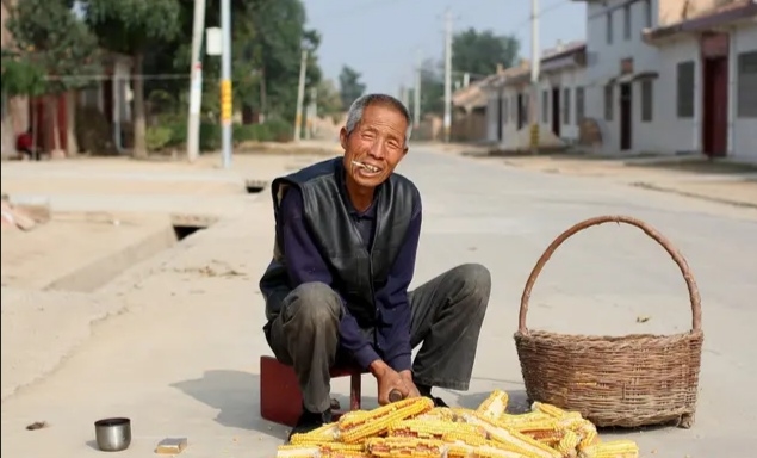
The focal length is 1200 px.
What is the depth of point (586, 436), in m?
4.184
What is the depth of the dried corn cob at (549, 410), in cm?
444.5
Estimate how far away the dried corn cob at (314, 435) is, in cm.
414.1
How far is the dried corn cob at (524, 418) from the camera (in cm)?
433.8
